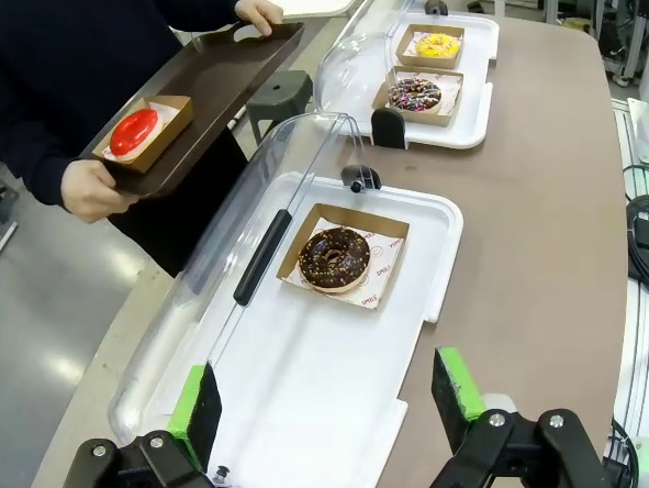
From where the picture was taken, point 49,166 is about 45.4 centimeters away.
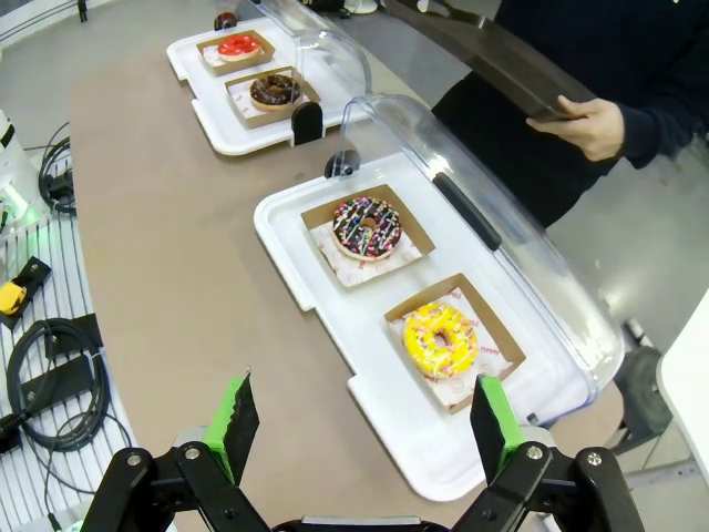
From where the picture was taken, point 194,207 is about 55.8 centimeters away.
